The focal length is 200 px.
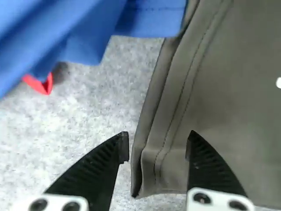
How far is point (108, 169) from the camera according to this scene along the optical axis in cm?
9.5

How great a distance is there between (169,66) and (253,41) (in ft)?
0.158

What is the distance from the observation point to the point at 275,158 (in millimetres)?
146

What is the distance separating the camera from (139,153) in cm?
14.8

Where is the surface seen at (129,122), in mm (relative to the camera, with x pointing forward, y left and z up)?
(138, 5, -13)

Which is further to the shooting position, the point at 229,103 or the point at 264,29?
the point at 229,103

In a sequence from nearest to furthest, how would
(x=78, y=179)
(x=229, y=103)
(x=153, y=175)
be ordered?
(x=78, y=179), (x=229, y=103), (x=153, y=175)

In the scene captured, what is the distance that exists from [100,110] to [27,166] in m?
0.081

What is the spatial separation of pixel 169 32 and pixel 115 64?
42mm

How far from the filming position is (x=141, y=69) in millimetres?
120

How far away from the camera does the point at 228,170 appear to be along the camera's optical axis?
0.296 feet

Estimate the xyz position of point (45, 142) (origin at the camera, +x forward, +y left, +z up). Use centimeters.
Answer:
(14.7, 6.6, -2.8)

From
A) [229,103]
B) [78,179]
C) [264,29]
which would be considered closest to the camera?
[78,179]

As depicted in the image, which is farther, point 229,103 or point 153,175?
point 153,175

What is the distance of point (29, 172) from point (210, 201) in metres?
0.146

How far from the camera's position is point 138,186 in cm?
16.2

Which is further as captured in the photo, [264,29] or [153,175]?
[153,175]

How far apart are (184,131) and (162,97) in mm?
31

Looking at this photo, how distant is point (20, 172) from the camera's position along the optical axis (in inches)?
6.35

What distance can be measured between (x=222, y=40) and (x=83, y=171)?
0.100 metres

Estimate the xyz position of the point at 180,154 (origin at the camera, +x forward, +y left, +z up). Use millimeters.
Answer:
(148, -34, -38)

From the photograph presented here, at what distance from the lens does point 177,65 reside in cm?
11.8

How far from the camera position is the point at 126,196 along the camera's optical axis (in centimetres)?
17.7
